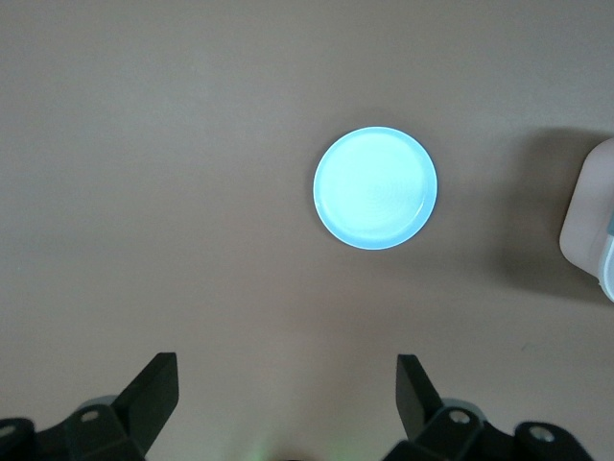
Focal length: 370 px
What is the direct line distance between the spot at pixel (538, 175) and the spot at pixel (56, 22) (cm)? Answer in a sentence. The distance from the spot at pixel (538, 175) to the spot at pixel (56, 22) is 76.3 cm.
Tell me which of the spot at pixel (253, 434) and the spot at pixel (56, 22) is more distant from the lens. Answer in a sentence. Comparing the spot at pixel (56, 22) and the spot at pixel (253, 434), the more distant object is the spot at pixel (253, 434).
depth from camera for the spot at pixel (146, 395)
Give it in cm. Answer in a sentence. The depth at the spot at pixel (146, 395) is 12.4 cm.
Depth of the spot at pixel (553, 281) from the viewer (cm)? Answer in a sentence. From the viewpoint of this photo, the spot at pixel (553, 281) is 59.5 cm away.
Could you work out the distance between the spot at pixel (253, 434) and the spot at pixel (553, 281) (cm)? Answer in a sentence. The segment joining the spot at pixel (253, 434) and the spot at pixel (553, 281) has a length of 58.9 cm.
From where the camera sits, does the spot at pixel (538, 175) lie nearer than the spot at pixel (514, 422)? Yes
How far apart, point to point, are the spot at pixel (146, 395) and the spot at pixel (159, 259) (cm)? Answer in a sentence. From the spot at pixel (146, 395) to the spot at pixel (159, 259) it is 54.1 cm.
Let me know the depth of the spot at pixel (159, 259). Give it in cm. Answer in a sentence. The picture puts the spot at pixel (159, 259) at a depth of 62.7 cm.
